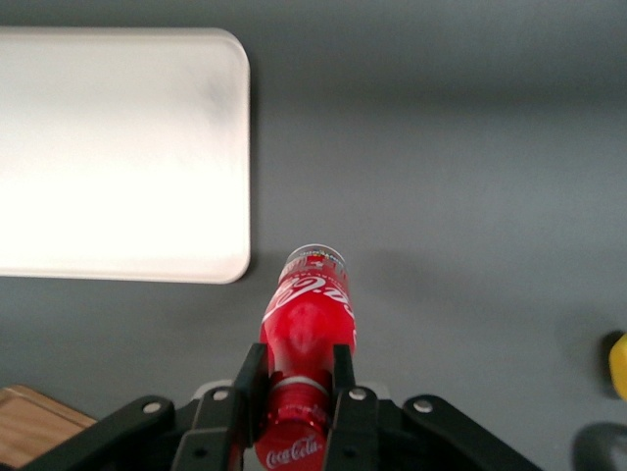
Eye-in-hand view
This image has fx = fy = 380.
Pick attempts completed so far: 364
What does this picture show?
It shows a black gripper with a red Coca-Cola bottle between its fingers, over a grey surface with a pale tray on it.
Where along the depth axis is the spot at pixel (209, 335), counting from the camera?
About 0.441 metres.
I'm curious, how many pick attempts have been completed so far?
So far, 364 pick attempts have been completed.
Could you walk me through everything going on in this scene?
A black two-fingered gripper is holding a red Coca-Cola bottle above a plain grey surface. A pale, round-cornered tray lies at the upper left, and a piece of wood shows at the lower left. At the right edge, part of something yellow and part of something dark are just in view.
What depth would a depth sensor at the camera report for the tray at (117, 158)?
About 0.418 metres.
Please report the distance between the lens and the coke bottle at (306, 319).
About 0.178 metres.
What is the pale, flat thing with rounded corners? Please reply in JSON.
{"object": "tray"}
